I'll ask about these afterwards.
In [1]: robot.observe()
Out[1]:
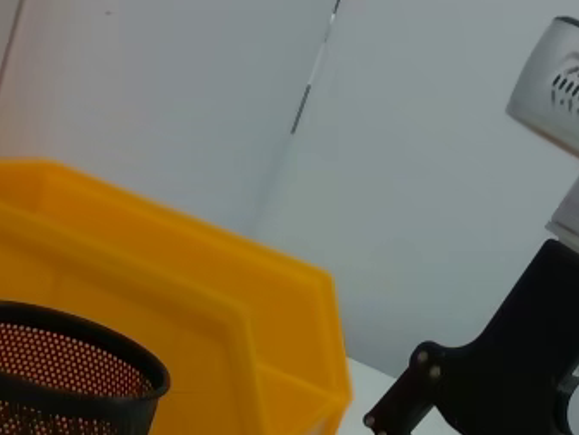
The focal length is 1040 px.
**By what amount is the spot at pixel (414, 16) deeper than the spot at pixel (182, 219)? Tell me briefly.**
0.310 m farther.

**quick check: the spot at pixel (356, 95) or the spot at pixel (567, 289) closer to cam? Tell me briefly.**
Closer: the spot at pixel (567, 289)

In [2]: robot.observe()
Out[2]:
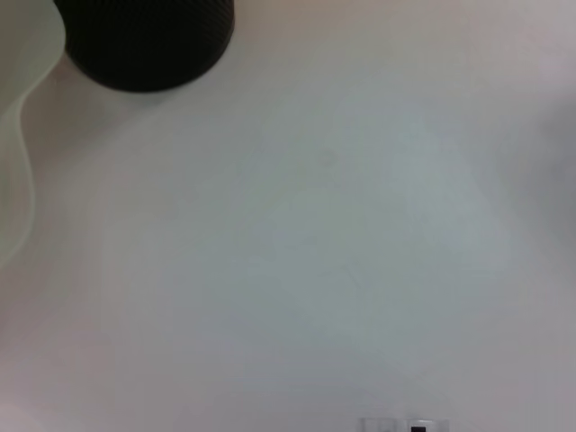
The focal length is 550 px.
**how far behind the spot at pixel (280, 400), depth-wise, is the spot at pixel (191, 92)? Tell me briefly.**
0.042 m behind.

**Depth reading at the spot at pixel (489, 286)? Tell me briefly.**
It's about 0.219 m away.

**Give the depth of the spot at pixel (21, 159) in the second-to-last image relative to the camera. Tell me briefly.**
It's about 0.589 m away.

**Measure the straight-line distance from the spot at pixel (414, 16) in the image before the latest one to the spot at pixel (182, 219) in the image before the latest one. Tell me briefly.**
0.387 m

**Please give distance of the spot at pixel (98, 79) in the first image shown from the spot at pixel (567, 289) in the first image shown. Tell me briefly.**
Around 0.313 m.

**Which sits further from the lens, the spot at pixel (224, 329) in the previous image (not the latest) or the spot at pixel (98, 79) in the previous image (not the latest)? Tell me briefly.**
I think the spot at pixel (98, 79) in the previous image (not the latest).

